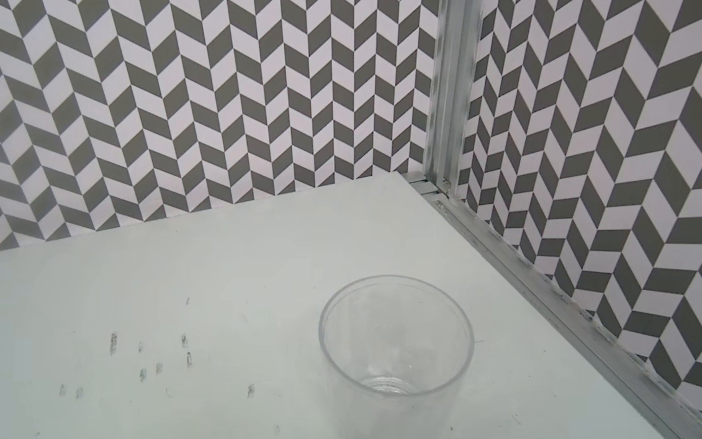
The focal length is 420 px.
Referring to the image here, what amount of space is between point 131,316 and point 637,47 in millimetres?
420

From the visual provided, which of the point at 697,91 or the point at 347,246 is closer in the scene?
the point at 697,91

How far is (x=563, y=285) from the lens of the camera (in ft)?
1.417

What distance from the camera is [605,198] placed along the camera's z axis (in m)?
0.371

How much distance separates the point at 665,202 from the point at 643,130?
0.050m

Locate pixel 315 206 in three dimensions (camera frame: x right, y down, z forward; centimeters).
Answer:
(-4.1, -1.3, 46.8)

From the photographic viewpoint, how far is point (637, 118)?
13.14 inches

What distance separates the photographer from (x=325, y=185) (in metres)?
0.509

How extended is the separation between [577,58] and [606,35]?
2.9 cm

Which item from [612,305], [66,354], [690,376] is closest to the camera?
[66,354]

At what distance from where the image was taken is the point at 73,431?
0.767 feet

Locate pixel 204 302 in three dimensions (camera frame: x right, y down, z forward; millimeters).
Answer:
(-123, 65, 334)

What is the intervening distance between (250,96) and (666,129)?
348 mm

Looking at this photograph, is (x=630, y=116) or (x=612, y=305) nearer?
(x=630, y=116)

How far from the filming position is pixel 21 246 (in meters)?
0.390

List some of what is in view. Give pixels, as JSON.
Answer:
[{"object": "clear cup", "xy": [393, 377]}]

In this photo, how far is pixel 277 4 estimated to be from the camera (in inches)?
15.96

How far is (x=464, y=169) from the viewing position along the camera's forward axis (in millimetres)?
541
